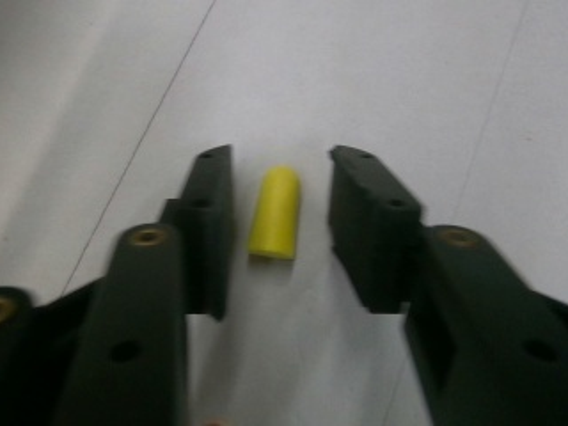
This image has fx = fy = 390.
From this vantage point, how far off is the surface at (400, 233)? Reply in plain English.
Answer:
Its depth is about 0.076 metres.
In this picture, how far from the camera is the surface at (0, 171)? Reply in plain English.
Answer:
It's roughly 0.105 metres from the lens.
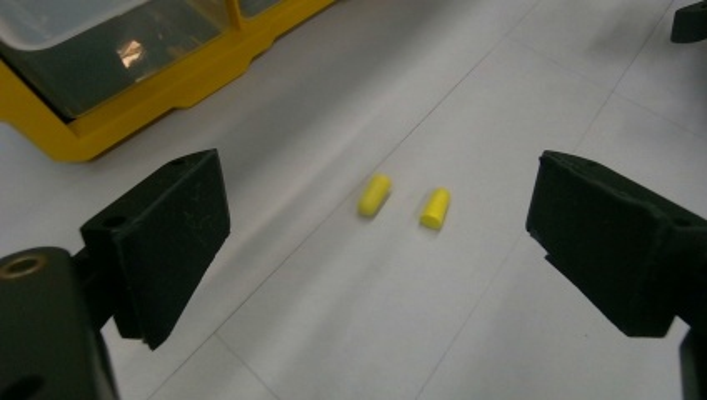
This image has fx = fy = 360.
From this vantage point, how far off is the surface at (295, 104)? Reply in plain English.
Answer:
Its depth is about 0.249 metres.
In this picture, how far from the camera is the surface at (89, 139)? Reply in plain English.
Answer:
It's roughly 0.198 metres from the lens.
